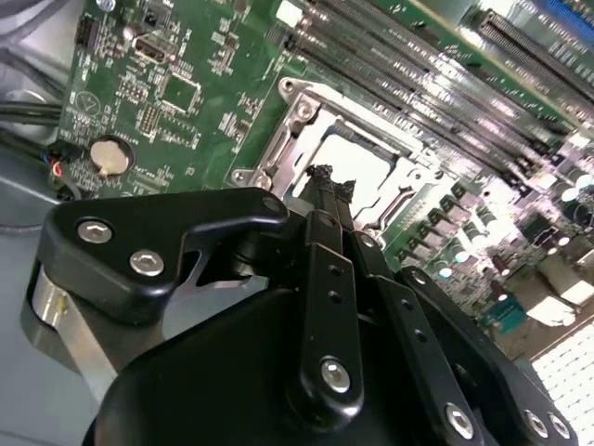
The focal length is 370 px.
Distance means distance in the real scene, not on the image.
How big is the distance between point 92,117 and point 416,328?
0.188 m

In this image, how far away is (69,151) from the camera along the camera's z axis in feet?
0.629

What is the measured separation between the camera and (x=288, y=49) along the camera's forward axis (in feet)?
0.544

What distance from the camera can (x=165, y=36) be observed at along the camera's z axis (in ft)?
0.551

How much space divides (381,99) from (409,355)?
136 mm

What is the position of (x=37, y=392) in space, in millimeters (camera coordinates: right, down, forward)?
(-98, 65, 138)

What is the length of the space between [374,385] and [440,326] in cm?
3.8

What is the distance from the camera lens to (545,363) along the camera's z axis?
0.221 m

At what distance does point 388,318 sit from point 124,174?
0.176 m

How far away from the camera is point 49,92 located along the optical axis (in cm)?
19.5

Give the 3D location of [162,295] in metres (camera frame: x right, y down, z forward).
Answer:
(-0.025, 0.014, 0.070)

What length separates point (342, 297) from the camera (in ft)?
0.274

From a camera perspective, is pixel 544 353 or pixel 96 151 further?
pixel 544 353

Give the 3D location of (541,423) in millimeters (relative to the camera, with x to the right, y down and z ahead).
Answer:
(52, 43, 77)

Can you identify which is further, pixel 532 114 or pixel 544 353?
pixel 544 353

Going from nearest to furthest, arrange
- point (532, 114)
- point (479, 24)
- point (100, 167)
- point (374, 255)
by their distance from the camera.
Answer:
point (374, 255), point (479, 24), point (532, 114), point (100, 167)

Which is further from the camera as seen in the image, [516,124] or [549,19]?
[516,124]

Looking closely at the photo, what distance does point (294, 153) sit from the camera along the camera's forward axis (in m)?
0.190

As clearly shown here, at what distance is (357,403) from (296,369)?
0.011 meters

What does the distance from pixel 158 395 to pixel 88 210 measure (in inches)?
1.70

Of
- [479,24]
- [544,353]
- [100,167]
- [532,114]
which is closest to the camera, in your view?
[479,24]

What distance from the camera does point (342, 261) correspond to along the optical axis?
99 millimetres

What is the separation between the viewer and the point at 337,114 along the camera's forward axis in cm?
18.1
